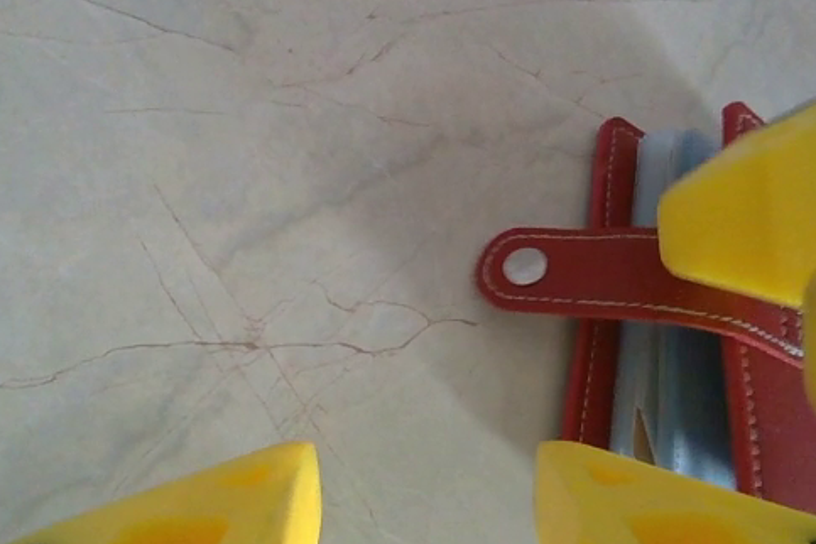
<question>For alignment with the card holder at (752,411), would you move the gripper left or right? Reply in plain English.</question>
<answer>right</answer>
<question>Would the card holder at (752,411) remain out ahead of the end effector after it moves 1 cm forward? Answer yes or no.</question>
<answer>Yes.</answer>
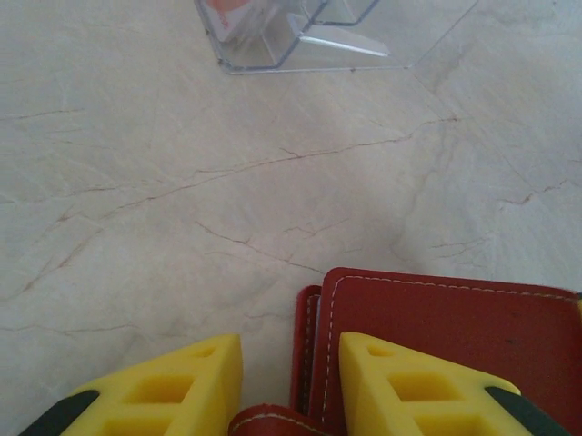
<question>For alignment with the orange-red card at (240,14), would you move the gripper left or right? Reply in plain English.</question>
<answer>left</answer>
<question>Would the orange-red card at (240,14) remain out ahead of the end effector after it moves 10 cm forward? Answer yes or no.</question>
<answer>No.</answer>
